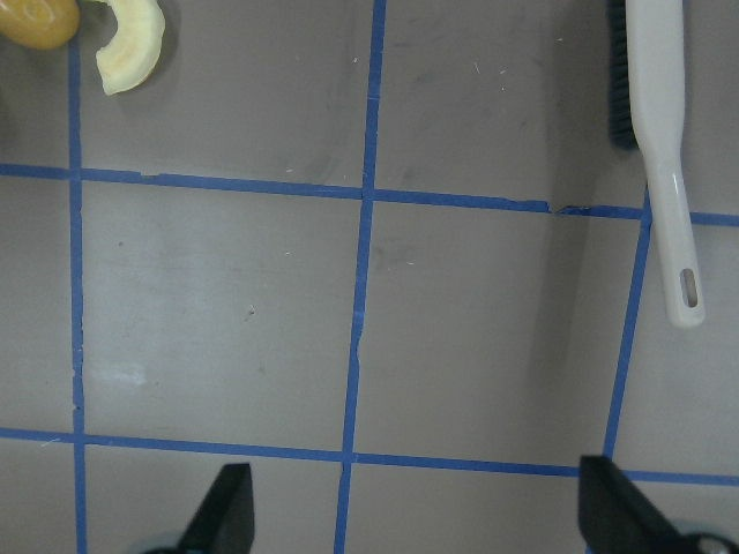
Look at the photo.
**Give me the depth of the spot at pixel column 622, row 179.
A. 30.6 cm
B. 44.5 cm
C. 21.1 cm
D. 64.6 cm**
B

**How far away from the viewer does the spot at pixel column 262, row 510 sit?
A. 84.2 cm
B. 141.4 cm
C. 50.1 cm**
C

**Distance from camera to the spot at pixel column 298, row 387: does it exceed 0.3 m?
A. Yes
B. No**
A

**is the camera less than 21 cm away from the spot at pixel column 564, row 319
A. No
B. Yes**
A

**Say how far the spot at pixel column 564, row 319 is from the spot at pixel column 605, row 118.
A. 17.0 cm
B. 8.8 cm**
A

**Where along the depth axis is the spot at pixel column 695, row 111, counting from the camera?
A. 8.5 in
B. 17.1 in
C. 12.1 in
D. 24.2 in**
B

